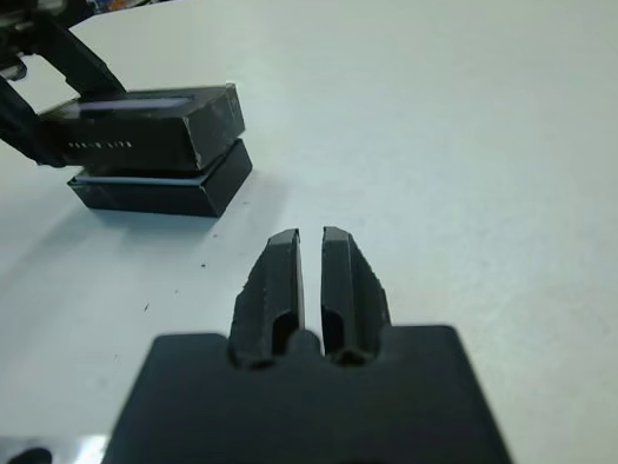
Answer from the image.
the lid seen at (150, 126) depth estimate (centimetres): 17.8
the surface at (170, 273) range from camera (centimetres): 17.7
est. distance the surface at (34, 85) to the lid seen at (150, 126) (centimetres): 48.7
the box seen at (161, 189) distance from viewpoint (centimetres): 19.9
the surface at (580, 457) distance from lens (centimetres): 9.1
